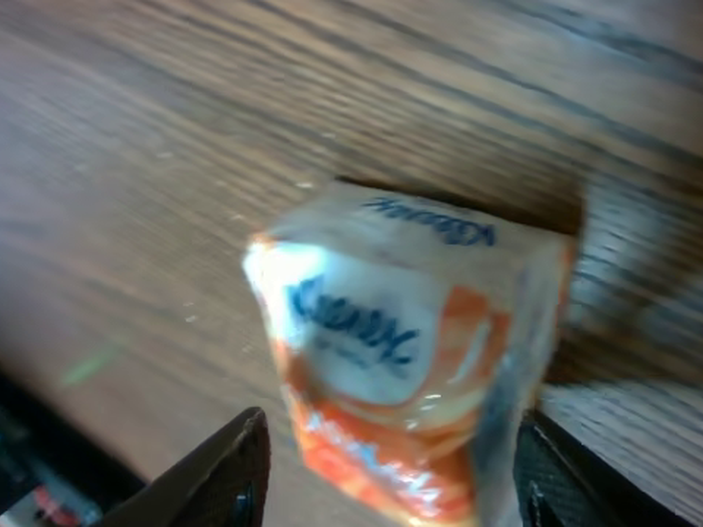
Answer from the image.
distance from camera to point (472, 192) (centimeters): 9
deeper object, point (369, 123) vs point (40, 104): point (40, 104)
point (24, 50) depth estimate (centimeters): 15
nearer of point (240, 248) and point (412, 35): point (412, 35)
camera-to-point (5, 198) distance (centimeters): 21
